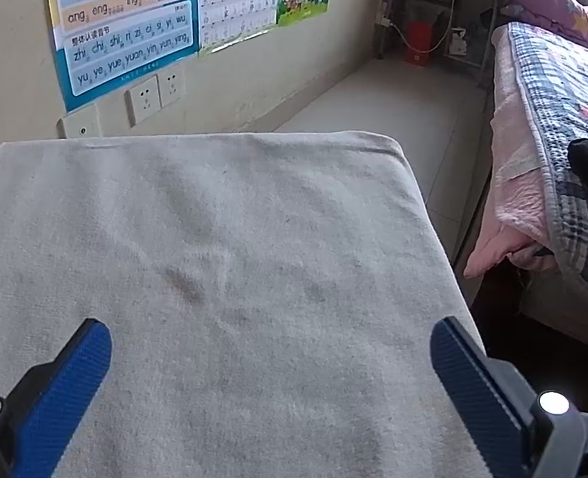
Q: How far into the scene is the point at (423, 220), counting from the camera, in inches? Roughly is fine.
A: 15
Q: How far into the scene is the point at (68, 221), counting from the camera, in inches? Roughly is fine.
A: 13
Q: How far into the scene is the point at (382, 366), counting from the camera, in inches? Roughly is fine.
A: 10
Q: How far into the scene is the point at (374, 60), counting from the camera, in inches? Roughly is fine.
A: 82
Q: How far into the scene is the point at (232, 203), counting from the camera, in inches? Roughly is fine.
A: 15
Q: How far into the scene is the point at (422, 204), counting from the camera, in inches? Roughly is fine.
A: 16
